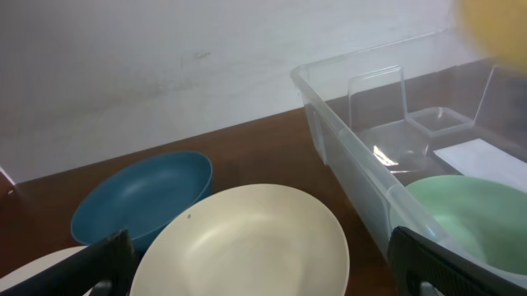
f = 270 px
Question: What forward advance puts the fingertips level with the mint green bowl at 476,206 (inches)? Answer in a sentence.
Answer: Counting only the direction the gripper points, the mint green bowl at 476,206 is ahead of the jaw tips by 5.2 inches.

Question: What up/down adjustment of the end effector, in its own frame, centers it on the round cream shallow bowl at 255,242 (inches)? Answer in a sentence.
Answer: For the arm to point straight at the round cream shallow bowl at 255,242, its up/down shift in the gripper's frame is 6.5 inches down.

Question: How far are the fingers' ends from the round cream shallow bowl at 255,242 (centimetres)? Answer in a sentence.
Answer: The distance separating the round cream shallow bowl at 255,242 from the fingertips is 23.1 centimetres.

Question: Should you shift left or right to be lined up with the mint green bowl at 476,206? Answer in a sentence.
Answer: Aligning the TCP with the mint green bowl at 476,206 requires a shift to the right.

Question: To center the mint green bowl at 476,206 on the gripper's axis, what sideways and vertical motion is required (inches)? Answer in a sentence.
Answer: The in-plane displacement from the gripper axis to the mint green bowl at 476,206 amounts to 8.0 inches right and 3.5 inches down.

